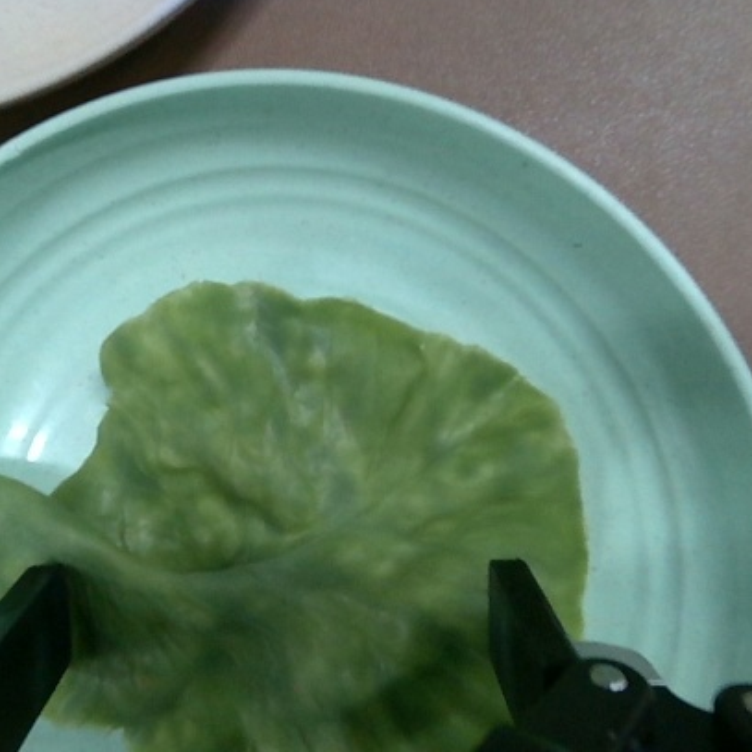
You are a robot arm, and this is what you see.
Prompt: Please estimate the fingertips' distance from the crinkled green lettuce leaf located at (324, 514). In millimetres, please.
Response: I estimate 27 mm.

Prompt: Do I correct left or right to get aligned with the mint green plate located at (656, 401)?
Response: That's right.

